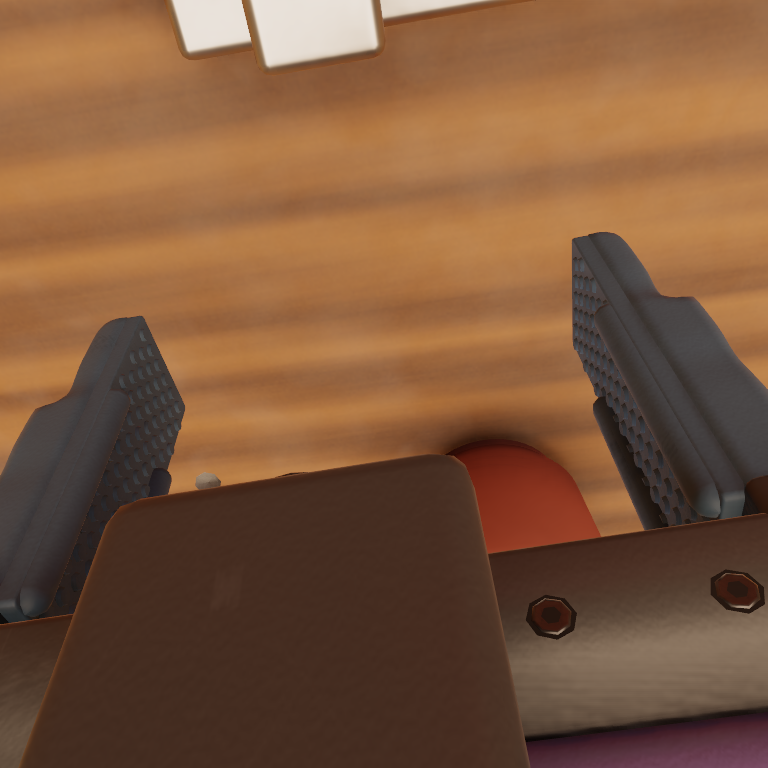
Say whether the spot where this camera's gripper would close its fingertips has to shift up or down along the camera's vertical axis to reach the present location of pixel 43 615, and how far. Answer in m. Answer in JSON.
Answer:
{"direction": "down", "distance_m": 0.046}

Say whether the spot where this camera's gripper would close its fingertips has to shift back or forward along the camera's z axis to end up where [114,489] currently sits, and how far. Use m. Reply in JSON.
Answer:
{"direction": "back", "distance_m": 0.031}

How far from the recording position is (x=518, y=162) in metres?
0.254

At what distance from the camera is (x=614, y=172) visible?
25.7 cm

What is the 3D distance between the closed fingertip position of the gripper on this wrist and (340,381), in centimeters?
15.3

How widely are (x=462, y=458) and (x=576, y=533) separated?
0.063 metres

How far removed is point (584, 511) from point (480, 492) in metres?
0.048

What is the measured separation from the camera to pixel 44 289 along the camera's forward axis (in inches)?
11.01

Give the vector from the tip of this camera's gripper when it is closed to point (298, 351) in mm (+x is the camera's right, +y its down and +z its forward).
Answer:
(-33, -1, 142)

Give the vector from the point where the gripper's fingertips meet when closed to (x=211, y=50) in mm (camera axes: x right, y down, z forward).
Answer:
(-49, -90, 52)

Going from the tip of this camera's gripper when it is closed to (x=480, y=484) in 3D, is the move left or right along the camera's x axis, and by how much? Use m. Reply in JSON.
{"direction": "right", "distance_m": 0.046}

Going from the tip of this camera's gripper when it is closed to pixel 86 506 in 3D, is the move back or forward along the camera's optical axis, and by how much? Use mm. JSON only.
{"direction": "back", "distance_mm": 47}

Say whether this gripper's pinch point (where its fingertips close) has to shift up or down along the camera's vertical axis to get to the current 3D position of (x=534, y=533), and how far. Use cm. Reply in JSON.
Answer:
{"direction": "down", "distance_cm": 7.1}

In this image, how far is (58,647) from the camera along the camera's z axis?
0.074m

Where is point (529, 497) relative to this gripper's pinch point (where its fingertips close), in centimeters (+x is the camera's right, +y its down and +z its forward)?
(6.6, 6.0, 12.8)

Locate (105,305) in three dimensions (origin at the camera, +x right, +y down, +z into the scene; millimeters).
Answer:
(-116, -33, 284)

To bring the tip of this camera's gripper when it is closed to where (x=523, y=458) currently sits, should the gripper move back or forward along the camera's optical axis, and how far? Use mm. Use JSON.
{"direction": "forward", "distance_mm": 152}

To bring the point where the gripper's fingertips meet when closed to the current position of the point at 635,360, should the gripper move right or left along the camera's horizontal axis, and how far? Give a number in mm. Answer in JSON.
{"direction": "right", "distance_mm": 45}

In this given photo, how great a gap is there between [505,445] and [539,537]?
0.065 m

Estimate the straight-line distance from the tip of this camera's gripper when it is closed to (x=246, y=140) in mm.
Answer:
125
